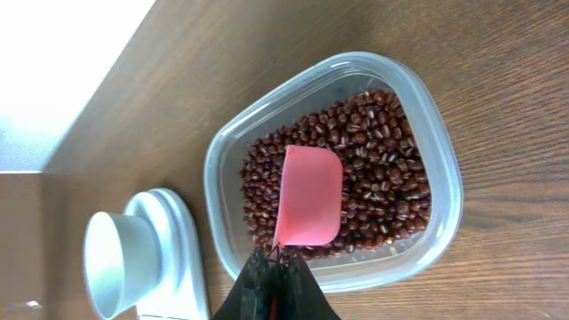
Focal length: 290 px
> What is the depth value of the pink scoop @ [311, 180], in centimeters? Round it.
11
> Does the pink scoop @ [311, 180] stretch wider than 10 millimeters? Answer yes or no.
Yes
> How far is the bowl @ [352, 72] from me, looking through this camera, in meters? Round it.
0.15
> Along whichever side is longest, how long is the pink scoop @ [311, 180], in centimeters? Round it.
4
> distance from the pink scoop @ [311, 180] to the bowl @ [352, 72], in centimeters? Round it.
7
